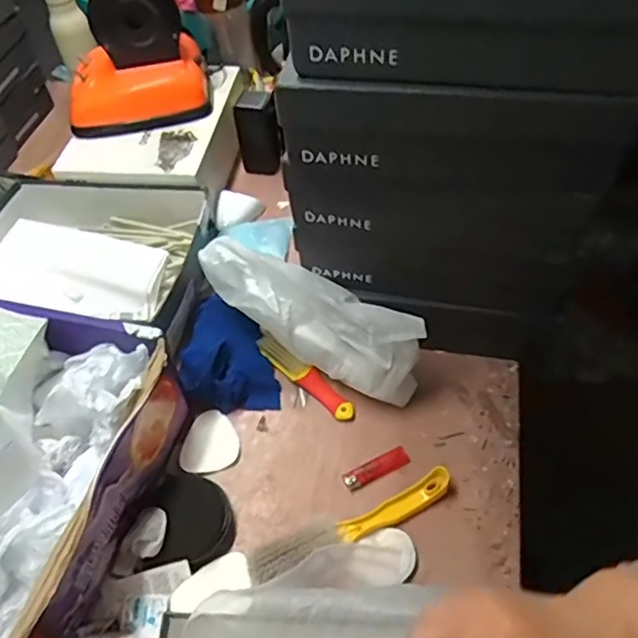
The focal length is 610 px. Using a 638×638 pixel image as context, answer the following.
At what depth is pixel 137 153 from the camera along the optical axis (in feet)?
2.960

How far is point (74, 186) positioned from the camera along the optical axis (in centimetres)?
89.5

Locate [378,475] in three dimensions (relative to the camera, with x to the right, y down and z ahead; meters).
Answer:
(0.067, 0.177, 0.690)

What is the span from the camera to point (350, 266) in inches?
28.00

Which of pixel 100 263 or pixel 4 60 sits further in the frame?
pixel 4 60

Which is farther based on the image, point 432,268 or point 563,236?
point 432,268

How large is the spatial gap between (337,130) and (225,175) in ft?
1.515

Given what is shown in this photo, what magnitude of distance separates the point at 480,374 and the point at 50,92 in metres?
0.991

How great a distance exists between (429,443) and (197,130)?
0.575 metres

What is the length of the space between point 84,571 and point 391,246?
44.3cm

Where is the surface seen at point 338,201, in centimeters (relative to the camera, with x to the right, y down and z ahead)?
(2.0, -12.1, 62.5)

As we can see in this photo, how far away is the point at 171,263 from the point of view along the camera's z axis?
0.858 meters

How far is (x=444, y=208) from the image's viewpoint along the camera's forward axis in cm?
59.5

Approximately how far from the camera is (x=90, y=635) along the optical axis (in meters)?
0.577

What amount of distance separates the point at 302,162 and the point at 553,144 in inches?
8.83

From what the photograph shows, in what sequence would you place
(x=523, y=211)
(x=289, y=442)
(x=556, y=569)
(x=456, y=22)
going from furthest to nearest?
(x=556, y=569) → (x=289, y=442) → (x=523, y=211) → (x=456, y=22)

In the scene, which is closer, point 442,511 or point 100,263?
point 442,511

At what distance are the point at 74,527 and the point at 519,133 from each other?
511 mm

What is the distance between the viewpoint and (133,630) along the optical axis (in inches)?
23.80

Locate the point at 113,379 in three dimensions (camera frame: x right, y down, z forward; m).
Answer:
(-0.213, 0.062, 0.627)

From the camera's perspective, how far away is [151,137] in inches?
36.08

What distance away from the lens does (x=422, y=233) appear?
0.636m

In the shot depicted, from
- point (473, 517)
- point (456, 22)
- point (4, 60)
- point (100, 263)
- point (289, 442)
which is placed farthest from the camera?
point (4, 60)
